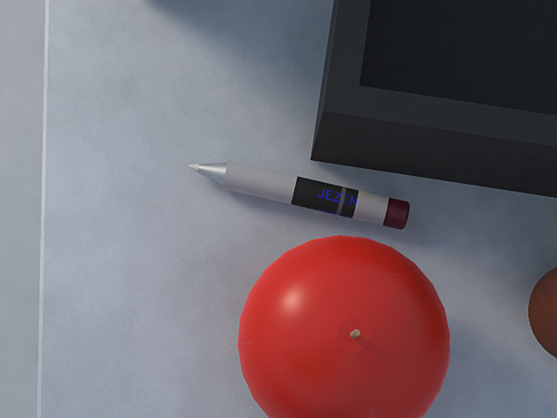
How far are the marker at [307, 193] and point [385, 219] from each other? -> 0.035 metres
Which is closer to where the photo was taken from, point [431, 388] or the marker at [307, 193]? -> Point [431, 388]
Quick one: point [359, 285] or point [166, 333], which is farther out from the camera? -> Point [166, 333]
